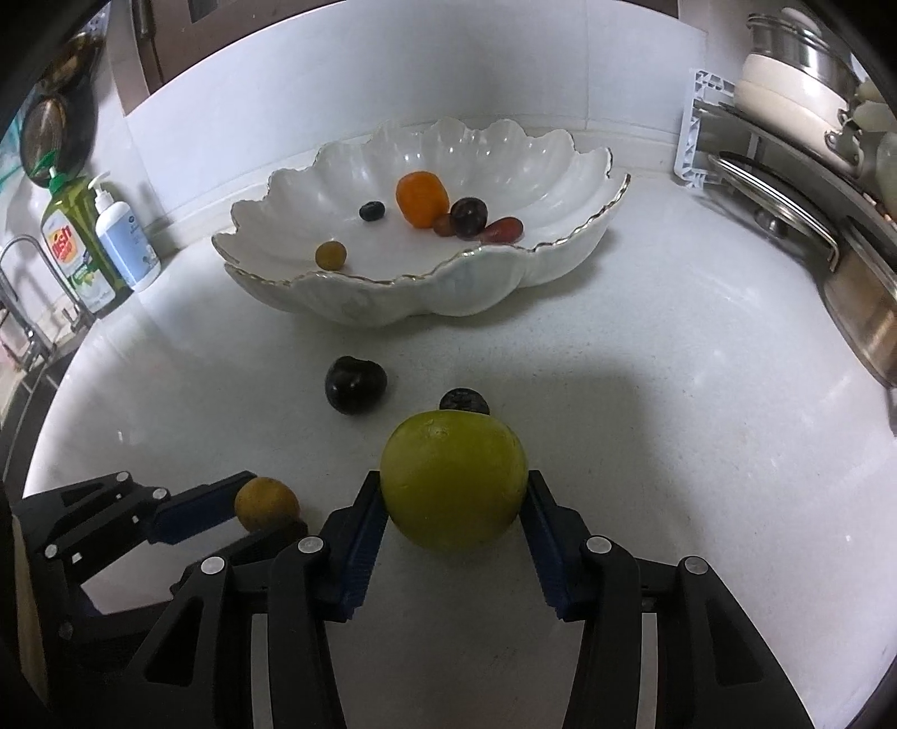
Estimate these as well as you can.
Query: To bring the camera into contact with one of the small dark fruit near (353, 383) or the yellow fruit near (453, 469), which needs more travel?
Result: the small dark fruit
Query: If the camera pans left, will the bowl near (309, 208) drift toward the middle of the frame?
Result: yes
